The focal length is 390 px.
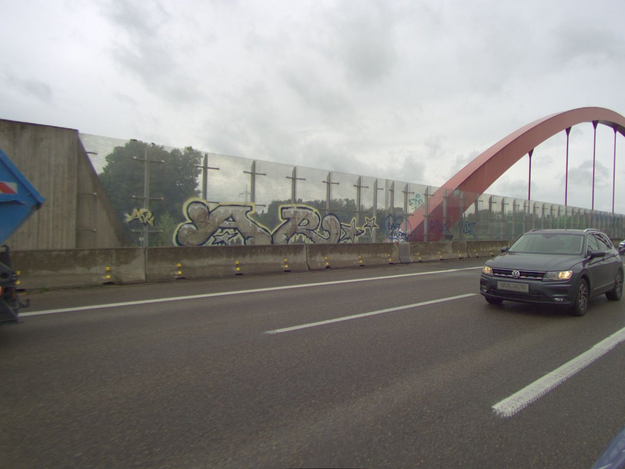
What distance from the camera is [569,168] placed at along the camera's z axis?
40785 mm

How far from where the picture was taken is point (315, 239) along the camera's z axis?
17.2 meters

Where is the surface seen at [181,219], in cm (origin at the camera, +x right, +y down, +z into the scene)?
(-451, -50, 1354)

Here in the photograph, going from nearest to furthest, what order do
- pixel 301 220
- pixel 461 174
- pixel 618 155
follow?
1. pixel 301 220
2. pixel 461 174
3. pixel 618 155

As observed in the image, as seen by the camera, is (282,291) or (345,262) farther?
(345,262)

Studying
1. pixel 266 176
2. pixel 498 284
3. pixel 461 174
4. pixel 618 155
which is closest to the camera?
pixel 498 284

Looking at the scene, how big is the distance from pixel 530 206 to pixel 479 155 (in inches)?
253

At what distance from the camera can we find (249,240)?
1513 cm

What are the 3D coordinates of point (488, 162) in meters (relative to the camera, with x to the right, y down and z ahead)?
(12.86, -5.06, 27.87)

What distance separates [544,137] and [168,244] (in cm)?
3487

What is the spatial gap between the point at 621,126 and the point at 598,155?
1125 cm

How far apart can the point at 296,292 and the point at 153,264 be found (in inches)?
202

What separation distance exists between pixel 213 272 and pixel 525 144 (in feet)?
96.8

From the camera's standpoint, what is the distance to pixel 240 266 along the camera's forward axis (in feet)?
44.8

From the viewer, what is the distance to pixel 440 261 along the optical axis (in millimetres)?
19846

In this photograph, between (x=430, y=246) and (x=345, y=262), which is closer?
(x=345, y=262)

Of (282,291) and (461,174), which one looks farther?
(461,174)

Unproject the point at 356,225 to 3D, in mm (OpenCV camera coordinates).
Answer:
(2153, -415, 18703)

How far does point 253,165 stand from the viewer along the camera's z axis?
50.4 feet

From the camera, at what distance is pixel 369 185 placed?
19273mm

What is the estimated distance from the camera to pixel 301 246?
15296 mm

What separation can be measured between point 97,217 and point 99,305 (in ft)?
17.2

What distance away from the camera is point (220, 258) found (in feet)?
43.6
